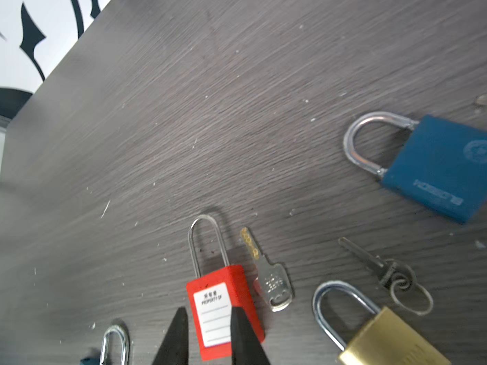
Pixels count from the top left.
If crop_x is updated from the small blue padlock seen at x=449, y=166's center x to the red padlock seen at x=219, y=291's center x, does the crop move toward the left or right? Answer: left
If the small blue padlock seen at x=449, y=166 were pushed to the right in the image, would it end up nearer the photo's centre? Answer: no
If this photo were rotated 90 degrees clockwise, would the brass padlock seen at x=389, y=357 be above or below the key seen at x=272, y=285? Answer: below
With view-space z negative in front of the camera, would the key seen at x=272, y=285 or the small blue padlock seen at x=449, y=166 have a z of smaller magnitude? Answer the key seen at x=272, y=285 or the small blue padlock seen at x=449, y=166. Answer: the small blue padlock
